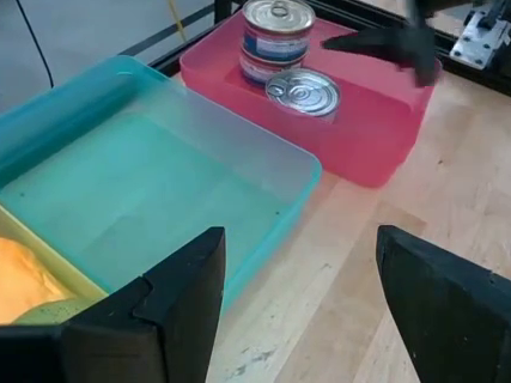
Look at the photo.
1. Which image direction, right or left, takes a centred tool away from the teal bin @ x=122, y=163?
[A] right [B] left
[A] right
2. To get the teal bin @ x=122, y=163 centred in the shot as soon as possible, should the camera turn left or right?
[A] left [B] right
[A] left
